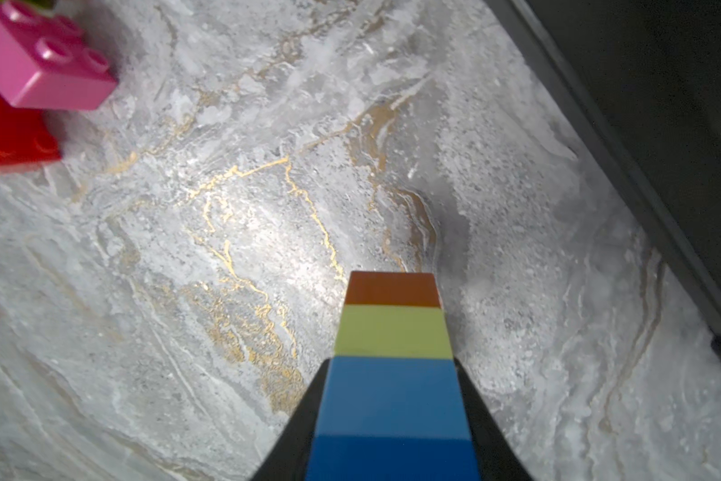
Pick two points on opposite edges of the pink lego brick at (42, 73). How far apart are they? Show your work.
True span ~ 3.5 cm
Edges: (40, 108), (46, 17)
Apparent span = sqrt((46 - 40)**2 + (108 - 17)**2) = 91 px
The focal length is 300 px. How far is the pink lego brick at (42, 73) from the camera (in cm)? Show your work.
Distance = focal length * true span / apparent span = 300 * 3.5 / 91 = 11.5 cm
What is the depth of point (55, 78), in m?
0.12
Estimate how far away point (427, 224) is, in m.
0.15
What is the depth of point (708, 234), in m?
0.10
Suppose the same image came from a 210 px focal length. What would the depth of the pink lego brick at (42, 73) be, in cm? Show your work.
Distance = focal length * true span / apparent span = 210 * 3.5 / 91 = 8.1 cm
